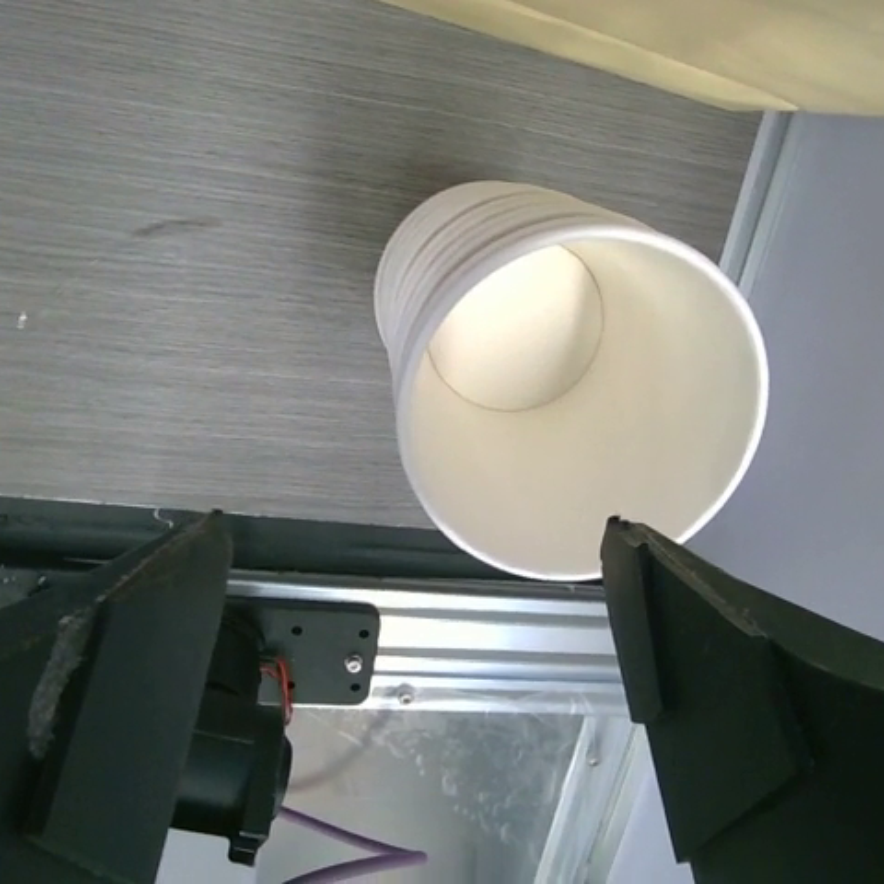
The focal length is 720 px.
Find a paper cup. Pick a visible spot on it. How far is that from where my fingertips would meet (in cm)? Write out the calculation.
Where the fingertips would meet: at (418, 528), depth: about 14.9 cm
Paper cup: at (579, 360), depth: about 25.1 cm
Forward = object depth - fingertip depth = 25.1 - 14.9 = 10.2 cm
Right of the fingertips: about 5.4 cm
Down from the fingertips: about -4.6 cm
Straight-line distance = sqrt(forward^2 + right^2 + down^2) = sqrt(10.2^2 + 5.4^2 + (-4.6)^2) = 12.4 cm
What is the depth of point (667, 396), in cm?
20.5
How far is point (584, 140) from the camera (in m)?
0.36
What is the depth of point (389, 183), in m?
0.35
